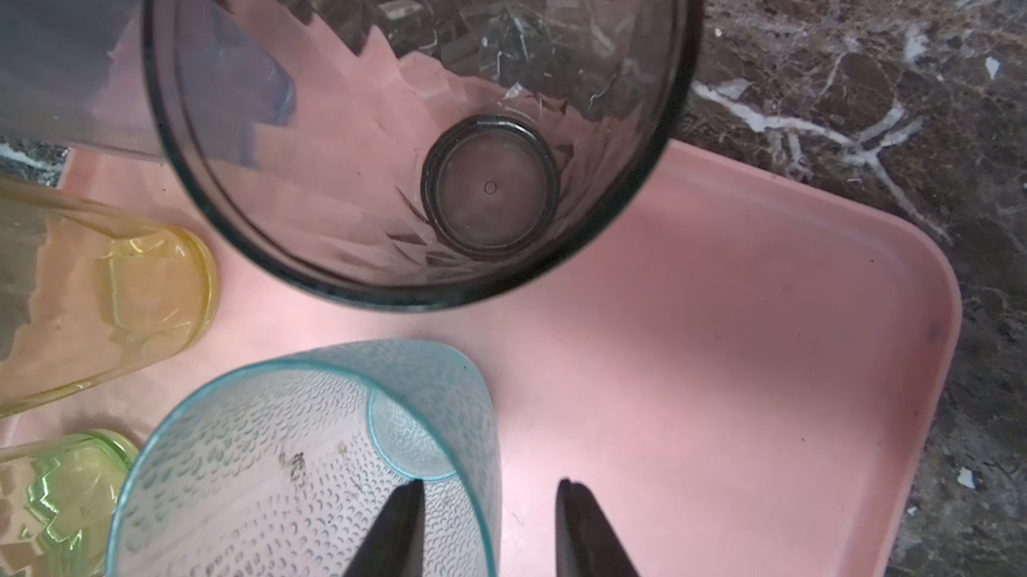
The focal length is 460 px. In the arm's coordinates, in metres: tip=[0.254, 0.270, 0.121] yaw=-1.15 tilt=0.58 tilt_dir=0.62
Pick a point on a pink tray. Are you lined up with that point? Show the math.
Pink tray: pixel (715, 371)
Where the gripper would land: (481, 510)
Error right in the picture ~ 0.084 m
Error up in the picture ~ 0.012 m
Picture right, in the arm's axes = (cos(yaw), sin(yaw)) = (cos(-1.15), sin(-1.15)) = (0.408, -0.913)
Picture up, in the arm's axes = (-sin(yaw), cos(yaw)) = (0.913, 0.408)
Move = error right * picture right + error up * picture up = 0.084 * (0.408, -0.913) + 0.012 * (0.913, 0.408) = (0.045, -0.072) m
New position = tip + move = (0.254, 0.270) + (0.045, -0.072) = (0.299, 0.198) m
Length of the move = sqrt(0.045**2 + (-0.072)**2) = 0.085 m
Lined up (within 0.02 m)? 0.085 >= 0.02, so no
